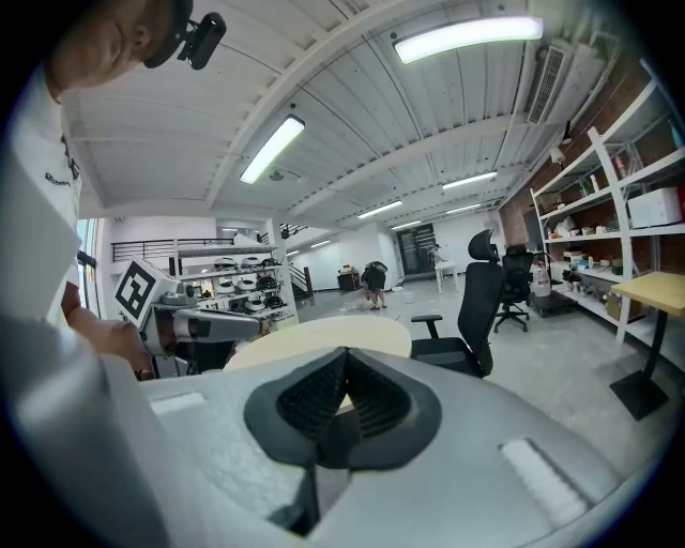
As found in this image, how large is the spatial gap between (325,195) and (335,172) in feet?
1.773

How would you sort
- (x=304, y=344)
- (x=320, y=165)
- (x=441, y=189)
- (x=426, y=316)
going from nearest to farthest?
(x=304, y=344) < (x=426, y=316) < (x=320, y=165) < (x=441, y=189)

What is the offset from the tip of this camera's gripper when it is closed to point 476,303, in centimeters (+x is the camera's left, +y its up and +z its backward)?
(-69.7, -11.1, -62.3)

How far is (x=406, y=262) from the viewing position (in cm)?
540.1

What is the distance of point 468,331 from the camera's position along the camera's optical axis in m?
0.775

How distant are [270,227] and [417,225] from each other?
14.634 feet

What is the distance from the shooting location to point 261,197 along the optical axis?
2716 millimetres

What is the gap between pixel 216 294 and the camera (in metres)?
2.027

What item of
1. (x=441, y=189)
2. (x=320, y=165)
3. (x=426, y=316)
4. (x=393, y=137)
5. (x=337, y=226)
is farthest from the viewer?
(x=337, y=226)

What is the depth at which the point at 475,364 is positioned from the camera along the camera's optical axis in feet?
2.197

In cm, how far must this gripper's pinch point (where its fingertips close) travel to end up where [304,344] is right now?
81.0

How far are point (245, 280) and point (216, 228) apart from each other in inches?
254.50

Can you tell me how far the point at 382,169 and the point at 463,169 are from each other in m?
1.956

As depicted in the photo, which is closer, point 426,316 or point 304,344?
point 304,344

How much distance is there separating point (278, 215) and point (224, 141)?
7.140 feet

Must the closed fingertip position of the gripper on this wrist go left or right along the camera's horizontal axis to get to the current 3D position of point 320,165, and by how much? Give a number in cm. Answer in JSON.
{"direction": "left", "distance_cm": 42.5}

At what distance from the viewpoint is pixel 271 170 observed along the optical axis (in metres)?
2.059

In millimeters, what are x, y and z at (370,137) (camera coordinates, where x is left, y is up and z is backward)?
(-296, 1797, -1767)

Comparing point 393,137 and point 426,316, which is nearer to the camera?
point 426,316

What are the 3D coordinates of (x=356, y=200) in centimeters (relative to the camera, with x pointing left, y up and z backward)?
(-20.5, 175.2, -371.7)

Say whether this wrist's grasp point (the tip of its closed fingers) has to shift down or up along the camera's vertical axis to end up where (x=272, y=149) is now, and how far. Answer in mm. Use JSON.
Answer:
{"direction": "up", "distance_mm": 1274}

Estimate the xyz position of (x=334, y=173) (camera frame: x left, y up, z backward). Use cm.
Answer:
(24.0, 170.0, -251.6)

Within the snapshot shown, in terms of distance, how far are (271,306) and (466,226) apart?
5.865m

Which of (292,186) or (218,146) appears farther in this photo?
(292,186)

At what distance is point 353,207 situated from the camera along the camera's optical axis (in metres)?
4.085

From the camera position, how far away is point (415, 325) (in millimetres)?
2393

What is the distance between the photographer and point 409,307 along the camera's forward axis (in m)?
3.367
